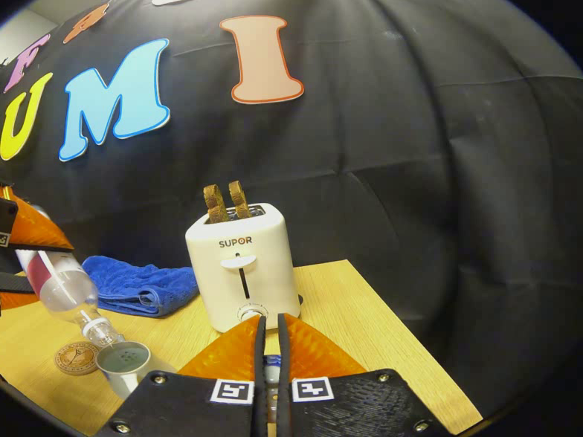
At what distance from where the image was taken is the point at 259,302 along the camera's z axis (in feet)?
0.844

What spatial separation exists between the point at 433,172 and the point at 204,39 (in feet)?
1.951

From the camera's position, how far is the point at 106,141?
1.251 ft

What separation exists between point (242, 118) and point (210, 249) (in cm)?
33.3

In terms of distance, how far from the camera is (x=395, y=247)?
45.5 cm

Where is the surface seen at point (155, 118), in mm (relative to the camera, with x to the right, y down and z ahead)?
(-269, -230, 384)

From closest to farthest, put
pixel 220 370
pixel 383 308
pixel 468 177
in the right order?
pixel 220 370, pixel 383 308, pixel 468 177

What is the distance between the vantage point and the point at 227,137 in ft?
1.442

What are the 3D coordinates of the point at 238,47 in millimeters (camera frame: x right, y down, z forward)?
(-108, -441, 397)

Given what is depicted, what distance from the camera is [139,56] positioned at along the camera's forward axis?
355 mm

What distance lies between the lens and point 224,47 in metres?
0.391

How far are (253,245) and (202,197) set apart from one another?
26.4 centimetres

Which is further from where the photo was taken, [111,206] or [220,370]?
[111,206]

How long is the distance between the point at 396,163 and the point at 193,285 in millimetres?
455

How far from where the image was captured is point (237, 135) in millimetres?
442

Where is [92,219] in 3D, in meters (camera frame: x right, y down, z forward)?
(-0.460, 0.007, 0.413)

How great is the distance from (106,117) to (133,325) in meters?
0.492

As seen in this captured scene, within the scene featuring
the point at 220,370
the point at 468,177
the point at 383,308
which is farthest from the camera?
the point at 468,177

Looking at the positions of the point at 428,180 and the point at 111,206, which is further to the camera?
the point at 111,206

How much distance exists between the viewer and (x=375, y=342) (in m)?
0.214

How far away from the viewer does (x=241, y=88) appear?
16.58 inches

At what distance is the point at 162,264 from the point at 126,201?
18.3cm

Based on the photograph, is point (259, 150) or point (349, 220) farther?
point (349, 220)
